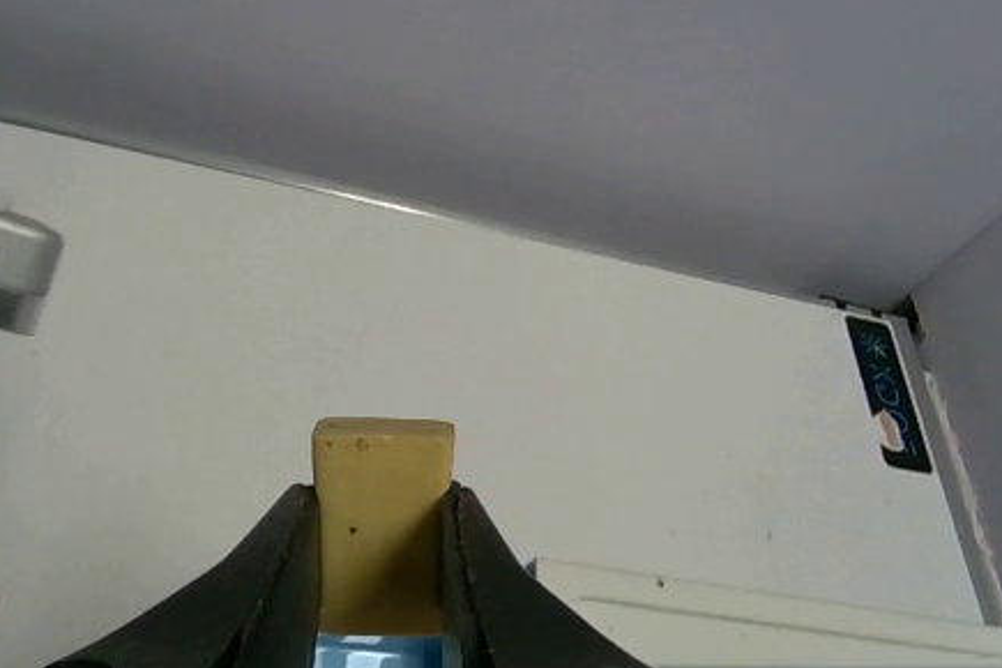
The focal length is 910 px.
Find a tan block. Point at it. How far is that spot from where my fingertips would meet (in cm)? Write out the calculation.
Where the fingertips would meet: pixel (384, 510), depth ≈ 14.9 cm
Tan block: pixel (383, 461), depth ≈ 14.3 cm
Ahead = object depth - fingertip depth = 14.3 - 14.9 = -0.6 cm
Right of the fingertips ≈ 0.0 cm
Down from the fingertips ≈ -0.8 cm
Total distance = sqrt(ahead^2 + right^2 + down^2) = sqrt((-0.6)^2 + 0.0^2 + (-0.8)^2) = 1.0 cm
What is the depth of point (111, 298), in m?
0.433
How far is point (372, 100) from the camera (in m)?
0.515
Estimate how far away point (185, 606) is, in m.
0.095
